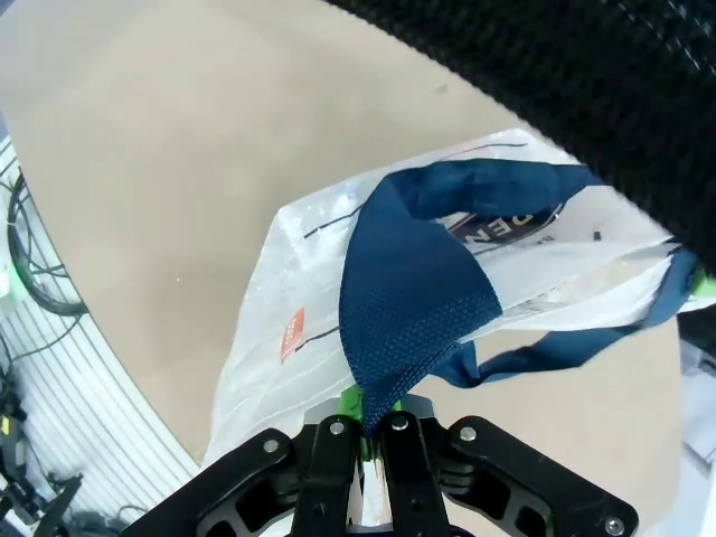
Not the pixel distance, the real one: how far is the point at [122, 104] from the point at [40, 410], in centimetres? approx 58.8 cm
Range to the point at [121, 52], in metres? 0.293 m, roughly.
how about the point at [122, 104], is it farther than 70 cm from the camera no
